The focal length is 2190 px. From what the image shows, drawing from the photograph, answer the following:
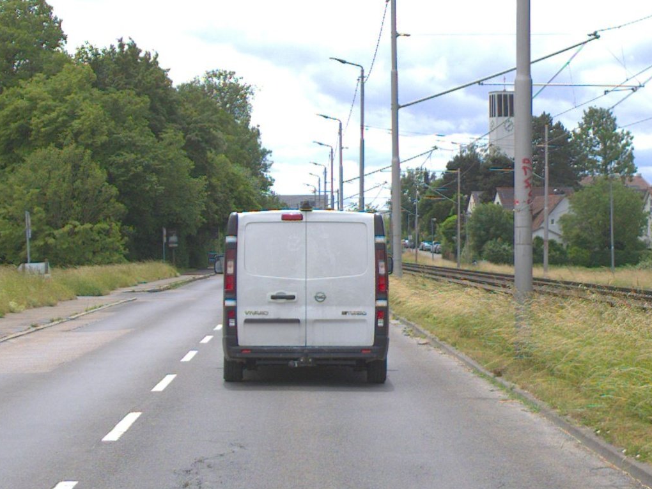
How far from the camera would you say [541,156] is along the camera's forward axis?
2653 cm

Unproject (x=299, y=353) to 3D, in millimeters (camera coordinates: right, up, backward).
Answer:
(-280, -1153, -23197)

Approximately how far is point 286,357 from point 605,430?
5.90 m

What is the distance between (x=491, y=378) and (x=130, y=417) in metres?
7.52

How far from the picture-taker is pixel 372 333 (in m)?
23.3

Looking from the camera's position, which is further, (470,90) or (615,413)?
(470,90)

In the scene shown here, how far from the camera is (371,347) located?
918 inches

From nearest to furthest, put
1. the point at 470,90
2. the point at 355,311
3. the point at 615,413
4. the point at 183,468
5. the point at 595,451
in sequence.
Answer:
the point at 183,468 → the point at 595,451 → the point at 615,413 → the point at 355,311 → the point at 470,90

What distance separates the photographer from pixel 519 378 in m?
25.2

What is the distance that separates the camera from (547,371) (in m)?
25.2

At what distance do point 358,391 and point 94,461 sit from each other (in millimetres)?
8161

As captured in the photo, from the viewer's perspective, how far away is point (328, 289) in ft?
76.4

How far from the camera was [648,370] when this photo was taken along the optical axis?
1788 cm

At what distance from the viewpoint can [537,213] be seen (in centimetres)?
2644

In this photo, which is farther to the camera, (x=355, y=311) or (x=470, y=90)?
(x=470, y=90)

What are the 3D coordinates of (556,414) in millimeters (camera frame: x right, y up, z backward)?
(2149, -1575, -20389)

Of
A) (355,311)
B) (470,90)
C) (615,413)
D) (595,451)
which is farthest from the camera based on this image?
(470,90)

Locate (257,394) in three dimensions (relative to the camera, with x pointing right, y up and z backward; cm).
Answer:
(-72, -157, -2299)

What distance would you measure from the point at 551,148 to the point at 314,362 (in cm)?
504

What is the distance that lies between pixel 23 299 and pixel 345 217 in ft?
102

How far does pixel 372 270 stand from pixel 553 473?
845cm

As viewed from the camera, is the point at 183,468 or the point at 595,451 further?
the point at 595,451

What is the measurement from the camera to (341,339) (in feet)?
76.4
